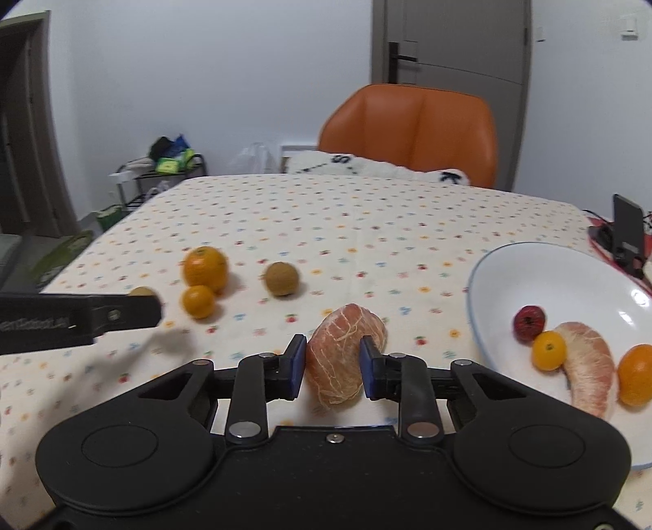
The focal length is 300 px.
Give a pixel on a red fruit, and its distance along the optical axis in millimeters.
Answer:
[529,322], 167 millimeters

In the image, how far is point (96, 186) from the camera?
6.120ft

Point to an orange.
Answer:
[636, 379]

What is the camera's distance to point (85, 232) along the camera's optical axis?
75.15 inches

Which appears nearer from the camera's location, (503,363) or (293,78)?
(503,363)

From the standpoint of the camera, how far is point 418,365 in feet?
0.295

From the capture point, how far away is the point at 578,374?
13.4 cm

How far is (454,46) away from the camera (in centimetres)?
117.7

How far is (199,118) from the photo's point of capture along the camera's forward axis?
5.090ft

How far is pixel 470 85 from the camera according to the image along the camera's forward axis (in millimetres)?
1285

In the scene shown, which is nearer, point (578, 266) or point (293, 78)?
point (578, 266)

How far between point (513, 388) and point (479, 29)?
5.875 ft

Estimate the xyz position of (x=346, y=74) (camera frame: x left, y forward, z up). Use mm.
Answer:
(-59, 1364, 1023)

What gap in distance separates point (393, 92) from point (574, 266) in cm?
70.8

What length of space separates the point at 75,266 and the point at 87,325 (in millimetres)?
271

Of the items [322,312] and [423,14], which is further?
[423,14]

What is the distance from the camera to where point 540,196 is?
1.238 m

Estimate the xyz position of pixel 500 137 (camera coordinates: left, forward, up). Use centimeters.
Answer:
(-92.6, 140.9, 74.1)

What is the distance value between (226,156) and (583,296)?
6.127 feet
